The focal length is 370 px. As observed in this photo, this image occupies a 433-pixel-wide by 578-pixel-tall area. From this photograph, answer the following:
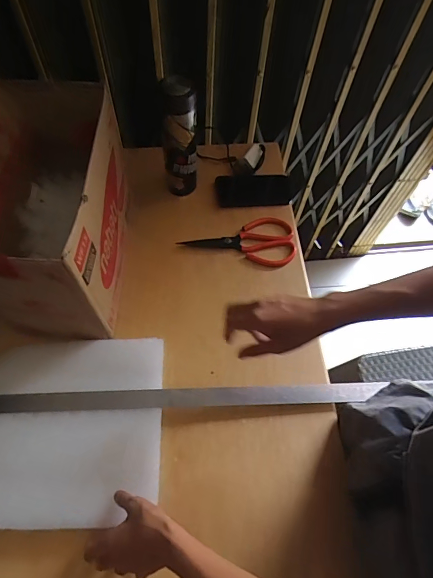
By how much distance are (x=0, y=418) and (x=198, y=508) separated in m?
0.32

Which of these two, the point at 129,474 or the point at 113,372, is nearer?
the point at 129,474

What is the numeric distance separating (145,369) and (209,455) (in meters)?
0.16

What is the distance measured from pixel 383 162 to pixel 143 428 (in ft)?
3.58

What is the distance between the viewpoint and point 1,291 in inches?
18.63

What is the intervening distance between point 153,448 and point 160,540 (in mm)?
148

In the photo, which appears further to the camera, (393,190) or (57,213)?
(393,190)

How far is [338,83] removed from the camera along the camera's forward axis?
975 millimetres

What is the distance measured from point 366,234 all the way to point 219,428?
4.008ft

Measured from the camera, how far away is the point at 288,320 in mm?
452

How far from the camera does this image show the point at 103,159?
534 millimetres

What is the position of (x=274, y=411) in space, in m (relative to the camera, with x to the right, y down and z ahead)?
(0.092, 0.195, 0.590)

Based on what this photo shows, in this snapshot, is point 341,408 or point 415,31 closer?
point 341,408

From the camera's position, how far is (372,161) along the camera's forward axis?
1.20m

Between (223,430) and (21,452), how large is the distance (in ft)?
0.97

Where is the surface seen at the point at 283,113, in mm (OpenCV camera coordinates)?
(179, -467, 1027)

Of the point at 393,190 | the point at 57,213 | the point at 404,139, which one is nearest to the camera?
the point at 57,213

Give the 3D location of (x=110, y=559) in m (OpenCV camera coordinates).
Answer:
(-0.127, 0.324, 0.429)

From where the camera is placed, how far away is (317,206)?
4.444 ft

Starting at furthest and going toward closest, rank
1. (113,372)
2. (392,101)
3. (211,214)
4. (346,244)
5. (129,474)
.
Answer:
(346,244) > (392,101) > (211,214) > (113,372) > (129,474)

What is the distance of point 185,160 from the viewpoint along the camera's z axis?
2.367ft

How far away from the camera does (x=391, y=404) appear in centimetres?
50.9

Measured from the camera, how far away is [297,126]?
1.06 m
